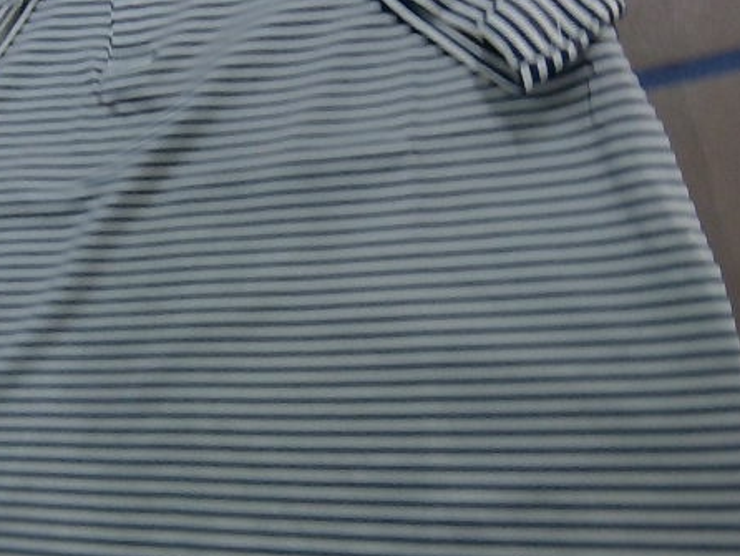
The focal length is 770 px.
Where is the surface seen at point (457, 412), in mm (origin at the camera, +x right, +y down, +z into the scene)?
(32, 49, 286)

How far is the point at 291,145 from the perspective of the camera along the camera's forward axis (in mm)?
322

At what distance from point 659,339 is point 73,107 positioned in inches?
10.76

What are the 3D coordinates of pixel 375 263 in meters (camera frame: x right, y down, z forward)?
(0.002, -0.006, 0.304)

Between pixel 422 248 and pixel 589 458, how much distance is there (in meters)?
0.097

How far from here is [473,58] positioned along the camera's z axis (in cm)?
31.2

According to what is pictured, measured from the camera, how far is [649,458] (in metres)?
0.265

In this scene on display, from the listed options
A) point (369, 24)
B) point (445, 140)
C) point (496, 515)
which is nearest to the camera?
point (496, 515)

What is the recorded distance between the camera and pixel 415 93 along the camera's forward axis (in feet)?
1.038

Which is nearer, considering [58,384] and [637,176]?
[637,176]

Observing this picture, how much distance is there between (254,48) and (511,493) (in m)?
0.213

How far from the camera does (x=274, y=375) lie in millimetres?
303

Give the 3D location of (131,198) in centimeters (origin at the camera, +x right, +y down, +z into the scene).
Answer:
(-10.6, -3.5, 33.6)

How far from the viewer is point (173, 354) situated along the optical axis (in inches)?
12.32

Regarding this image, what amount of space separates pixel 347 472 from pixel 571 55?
18.2 cm

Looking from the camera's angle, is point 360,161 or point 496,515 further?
point 360,161

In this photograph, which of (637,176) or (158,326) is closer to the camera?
(637,176)

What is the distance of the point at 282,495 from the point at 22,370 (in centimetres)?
13.0

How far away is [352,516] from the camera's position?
0.934ft

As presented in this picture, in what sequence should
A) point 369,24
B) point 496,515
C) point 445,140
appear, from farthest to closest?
1. point 369,24
2. point 445,140
3. point 496,515

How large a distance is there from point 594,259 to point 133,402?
0.623 ft

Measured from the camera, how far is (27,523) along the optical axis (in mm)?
310

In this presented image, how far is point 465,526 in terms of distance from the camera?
10.88 inches
